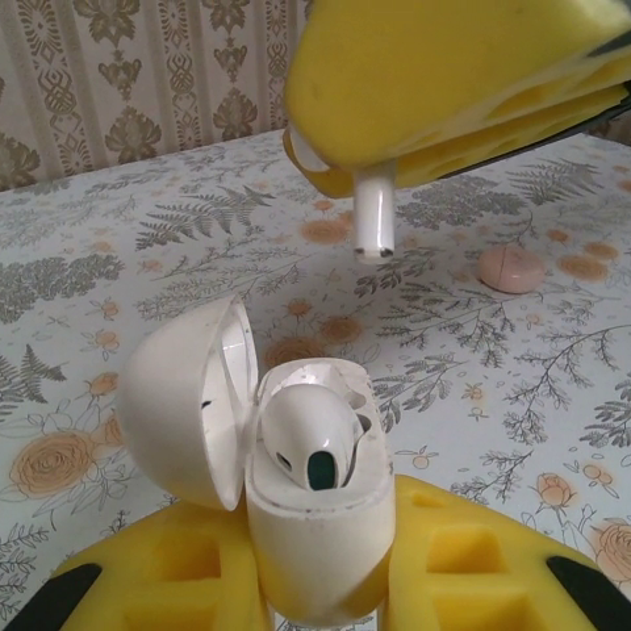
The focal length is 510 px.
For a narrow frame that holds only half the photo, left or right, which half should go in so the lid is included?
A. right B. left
B

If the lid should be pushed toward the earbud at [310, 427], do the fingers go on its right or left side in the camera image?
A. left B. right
A

